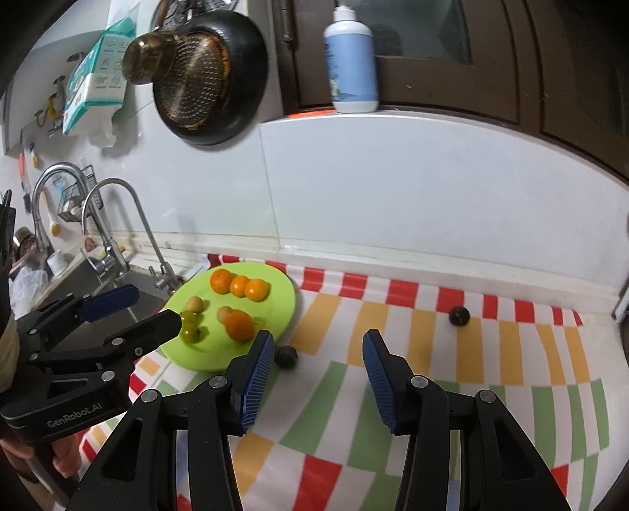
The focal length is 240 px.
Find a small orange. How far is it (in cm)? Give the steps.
Location: (221, 277)
Opposite edges: (217, 293), (223, 268)
Span in pixels = sqrt((223 - 217)**2 + (293 - 268)**2) = 26 px
Actual span ~ 4.0 cm
Distance = focal length * actual span / span in pixels = 240 * 4.0 / 26 = 36.9 cm
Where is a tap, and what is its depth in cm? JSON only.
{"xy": [169, 279], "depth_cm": 41.1}
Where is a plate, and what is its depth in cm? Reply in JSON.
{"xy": [212, 353], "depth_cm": 27.5}
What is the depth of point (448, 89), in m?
0.226
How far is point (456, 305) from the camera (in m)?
0.306
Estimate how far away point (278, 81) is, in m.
0.287
